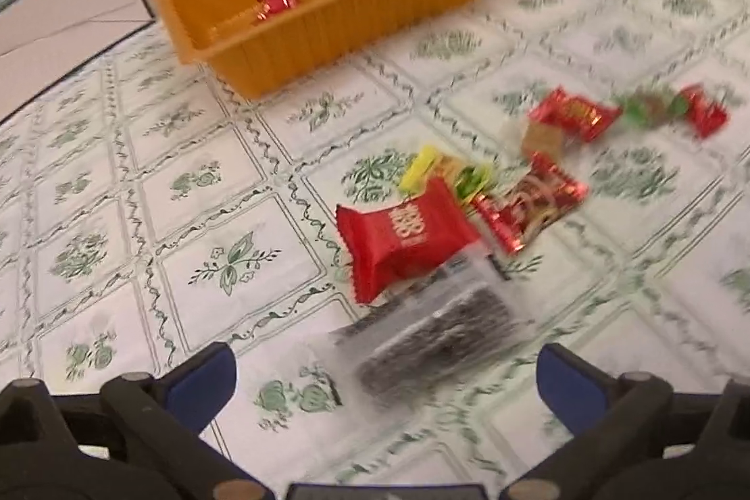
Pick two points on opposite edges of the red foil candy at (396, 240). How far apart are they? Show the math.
Actual span ≈ 5.5 cm
Edges: (351, 254), (467, 220)
Span in pixels = √((467 − 351)² + (254 − 220)²) = 121 px
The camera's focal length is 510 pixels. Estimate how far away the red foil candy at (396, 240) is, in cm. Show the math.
Depth = focal length × actual span / span in pixels = 510 × 5.5 / 121 = 23.2 cm
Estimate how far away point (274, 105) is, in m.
0.349
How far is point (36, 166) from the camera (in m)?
0.382
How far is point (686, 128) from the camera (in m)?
0.255
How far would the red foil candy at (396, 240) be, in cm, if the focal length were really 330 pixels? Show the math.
Depth = focal length × actual span / span in pixels = 330 × 5.5 / 121 = 15.0 cm
